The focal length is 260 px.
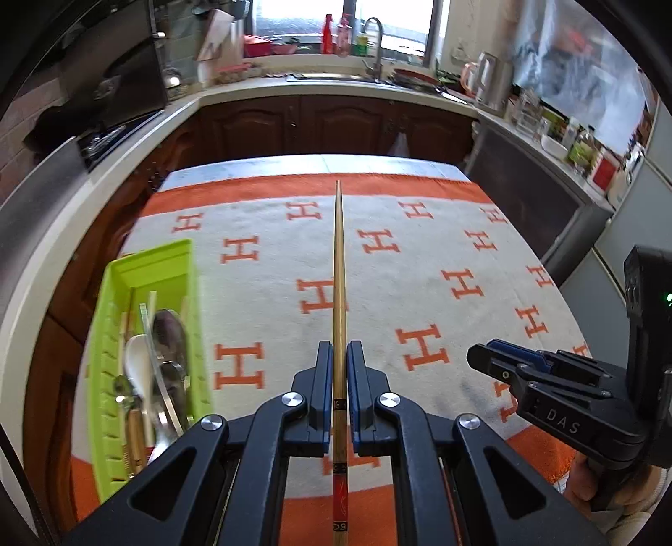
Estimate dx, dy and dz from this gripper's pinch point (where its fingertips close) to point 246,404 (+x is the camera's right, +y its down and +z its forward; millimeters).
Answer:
(-74, 66, 62)

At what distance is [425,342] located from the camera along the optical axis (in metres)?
0.242

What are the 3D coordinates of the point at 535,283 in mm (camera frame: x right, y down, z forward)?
(307, -2, 308)

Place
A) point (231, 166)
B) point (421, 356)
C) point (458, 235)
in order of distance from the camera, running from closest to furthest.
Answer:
point (421, 356), point (458, 235), point (231, 166)

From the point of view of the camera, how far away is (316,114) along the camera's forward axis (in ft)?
2.518

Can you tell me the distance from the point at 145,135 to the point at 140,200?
0.483 ft

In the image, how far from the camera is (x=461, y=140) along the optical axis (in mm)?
888

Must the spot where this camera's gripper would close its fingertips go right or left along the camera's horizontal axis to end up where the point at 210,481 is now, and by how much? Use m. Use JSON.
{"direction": "left", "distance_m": 0.032}

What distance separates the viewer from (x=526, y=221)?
0.691 m

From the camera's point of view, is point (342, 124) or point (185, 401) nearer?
point (185, 401)

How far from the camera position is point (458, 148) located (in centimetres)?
92.0

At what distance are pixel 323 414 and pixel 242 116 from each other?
95.1 centimetres

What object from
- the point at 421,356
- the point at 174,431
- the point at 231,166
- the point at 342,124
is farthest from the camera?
the point at 342,124

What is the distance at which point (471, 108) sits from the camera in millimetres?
769

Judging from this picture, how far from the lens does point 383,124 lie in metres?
0.827

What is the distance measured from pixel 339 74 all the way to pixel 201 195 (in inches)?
46.60

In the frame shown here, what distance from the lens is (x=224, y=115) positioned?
69.8 centimetres

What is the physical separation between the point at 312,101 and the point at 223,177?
1.791ft

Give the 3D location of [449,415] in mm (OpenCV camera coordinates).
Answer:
(104, 117, 195)

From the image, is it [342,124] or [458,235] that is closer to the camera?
[458,235]

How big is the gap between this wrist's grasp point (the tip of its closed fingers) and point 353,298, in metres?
0.141

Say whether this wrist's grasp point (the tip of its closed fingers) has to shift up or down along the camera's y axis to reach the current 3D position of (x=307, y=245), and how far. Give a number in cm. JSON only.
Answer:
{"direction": "up", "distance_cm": 8.4}

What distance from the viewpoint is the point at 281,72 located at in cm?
93.7

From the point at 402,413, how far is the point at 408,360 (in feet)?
0.548

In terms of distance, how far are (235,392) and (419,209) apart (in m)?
0.359

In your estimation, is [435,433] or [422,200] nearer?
[435,433]

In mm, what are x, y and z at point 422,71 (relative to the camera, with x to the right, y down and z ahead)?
(506, -1227, 1039)
